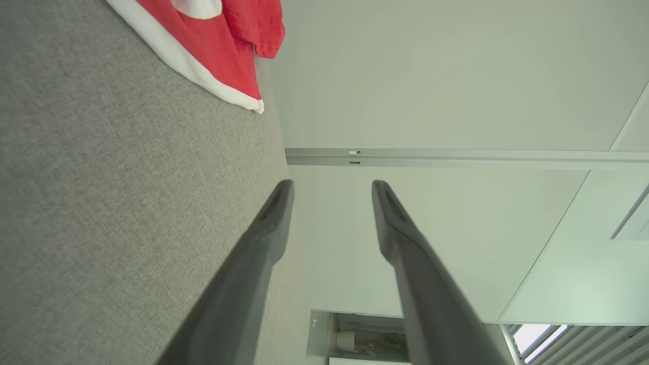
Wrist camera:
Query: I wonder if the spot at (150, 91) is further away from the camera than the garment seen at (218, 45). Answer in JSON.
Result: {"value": false}
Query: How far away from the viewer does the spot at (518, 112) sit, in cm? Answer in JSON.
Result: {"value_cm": 65.6}
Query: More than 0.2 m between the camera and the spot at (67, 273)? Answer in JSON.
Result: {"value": false}
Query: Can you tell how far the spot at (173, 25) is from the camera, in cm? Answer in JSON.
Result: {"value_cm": 14.6}
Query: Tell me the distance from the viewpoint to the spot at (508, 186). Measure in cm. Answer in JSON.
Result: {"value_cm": 78.1}
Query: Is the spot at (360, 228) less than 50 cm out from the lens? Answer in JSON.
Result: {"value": false}
